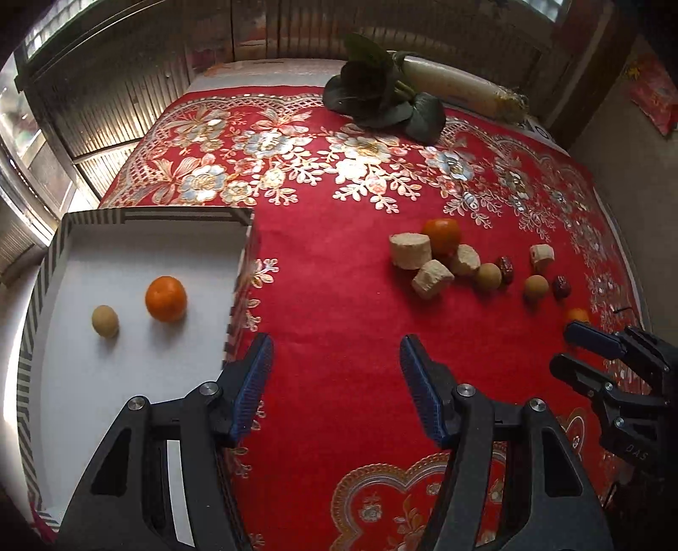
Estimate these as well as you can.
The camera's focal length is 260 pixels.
If depth keying removed only the more distant of the beige chunk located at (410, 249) and the dark green leafy plant, would the dark green leafy plant disappear from the picture?
yes

If I put my fingers on the right side of the small tan round fruit located at (488, 276), from the camera's view, are they between the small tan round fruit located at (488, 276) and the dark green leafy plant?
no

The arm must reach the small tan round fruit located at (488, 276), starting from the dark green leafy plant; which direction across the image is that, left or right?
right

If the gripper always grabs whichever remaining object is closest to the camera, would it grab the beige chunk later than the dark green leafy plant?
no

